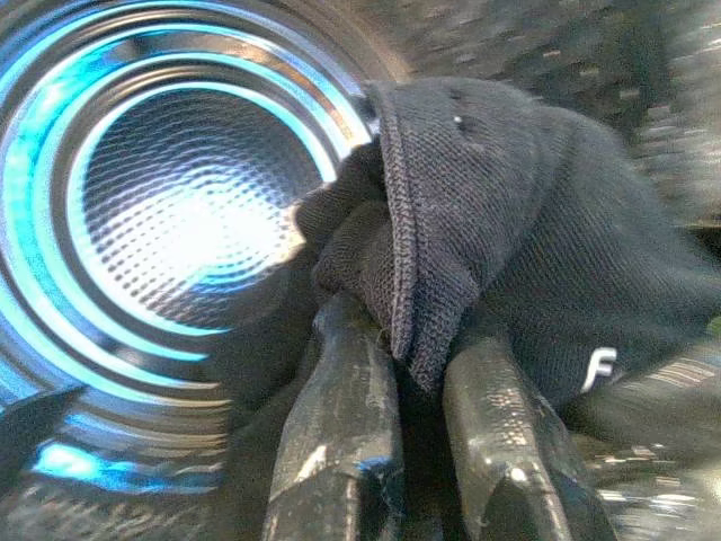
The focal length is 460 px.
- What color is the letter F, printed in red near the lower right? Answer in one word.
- White
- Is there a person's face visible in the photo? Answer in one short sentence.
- No, there is no face in view.
- Guess how far the spot at pixel (121,51) is from the lens. [centimeters]
- 48.5cm
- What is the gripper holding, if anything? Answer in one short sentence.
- It is holding a piece of dark knitted fabric.
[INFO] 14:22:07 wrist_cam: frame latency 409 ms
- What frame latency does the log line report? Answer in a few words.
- 409 ms
